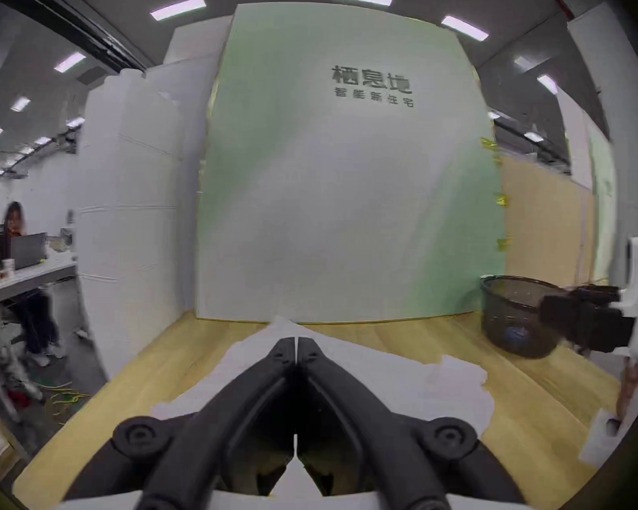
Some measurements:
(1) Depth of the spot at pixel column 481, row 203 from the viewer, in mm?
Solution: 718 mm
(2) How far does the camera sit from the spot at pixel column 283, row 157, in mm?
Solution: 631 mm
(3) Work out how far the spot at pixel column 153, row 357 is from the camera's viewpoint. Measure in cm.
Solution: 39.8 cm
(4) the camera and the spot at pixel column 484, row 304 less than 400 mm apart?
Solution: no
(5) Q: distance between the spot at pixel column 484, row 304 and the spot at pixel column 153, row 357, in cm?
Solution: 89.1 cm
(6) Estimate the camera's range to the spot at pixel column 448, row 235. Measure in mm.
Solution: 705 mm
